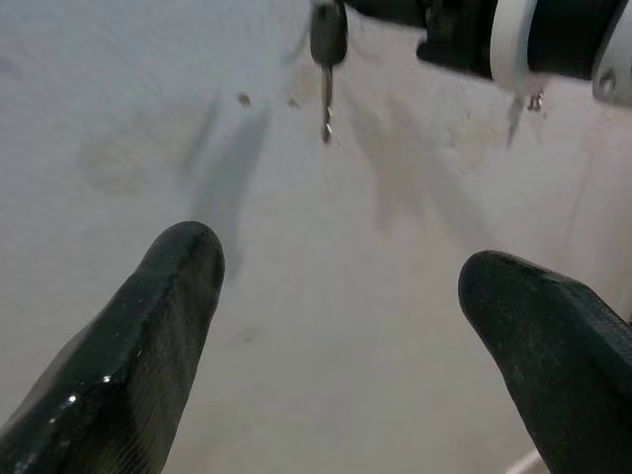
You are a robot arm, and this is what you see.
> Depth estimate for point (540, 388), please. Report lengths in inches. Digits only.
2.9
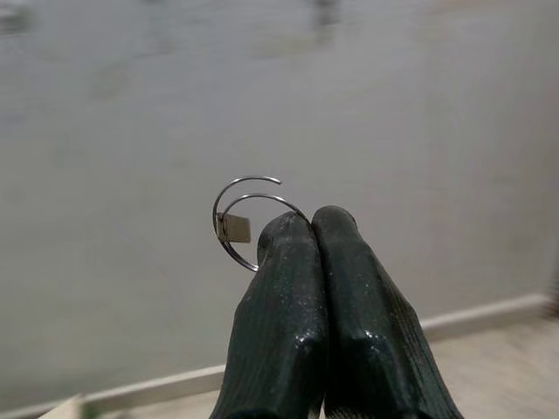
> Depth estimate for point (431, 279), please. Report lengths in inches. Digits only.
33.0
